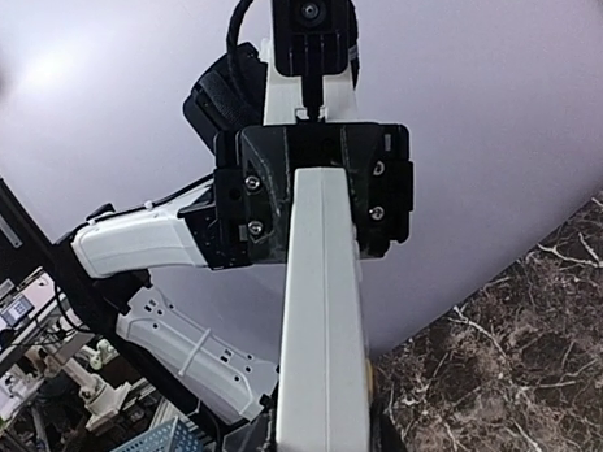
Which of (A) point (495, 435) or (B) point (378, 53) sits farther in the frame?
(B) point (378, 53)

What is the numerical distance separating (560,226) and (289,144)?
0.57 m

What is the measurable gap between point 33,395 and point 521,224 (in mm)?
3552

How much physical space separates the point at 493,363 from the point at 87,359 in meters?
1.13

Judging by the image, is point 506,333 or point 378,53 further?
point 378,53

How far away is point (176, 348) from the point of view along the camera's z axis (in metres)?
0.48

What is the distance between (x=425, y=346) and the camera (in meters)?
0.61

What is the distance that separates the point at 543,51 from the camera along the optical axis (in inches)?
22.74

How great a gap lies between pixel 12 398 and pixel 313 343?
392.6cm

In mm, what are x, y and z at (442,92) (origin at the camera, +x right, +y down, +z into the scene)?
(203, -192, 600)

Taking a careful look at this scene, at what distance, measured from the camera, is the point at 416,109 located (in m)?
0.61

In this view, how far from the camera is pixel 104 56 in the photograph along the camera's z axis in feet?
1.93

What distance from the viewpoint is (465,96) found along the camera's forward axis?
0.60 metres

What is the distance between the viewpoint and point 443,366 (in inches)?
21.77

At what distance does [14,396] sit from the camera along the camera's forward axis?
9.545 feet

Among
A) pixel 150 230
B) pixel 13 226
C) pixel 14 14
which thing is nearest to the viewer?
pixel 150 230

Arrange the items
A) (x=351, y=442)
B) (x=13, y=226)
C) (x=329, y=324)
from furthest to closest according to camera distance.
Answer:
(x=13, y=226)
(x=329, y=324)
(x=351, y=442)

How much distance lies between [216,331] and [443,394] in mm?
377

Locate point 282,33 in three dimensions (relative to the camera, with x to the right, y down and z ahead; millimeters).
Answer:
(-10, -91, 197)

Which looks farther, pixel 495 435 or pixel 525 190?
pixel 525 190

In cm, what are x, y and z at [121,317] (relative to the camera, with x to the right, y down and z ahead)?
(-20.5, 10.5, 47.3)

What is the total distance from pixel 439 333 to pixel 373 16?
1.533 ft

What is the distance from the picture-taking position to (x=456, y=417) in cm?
46.6
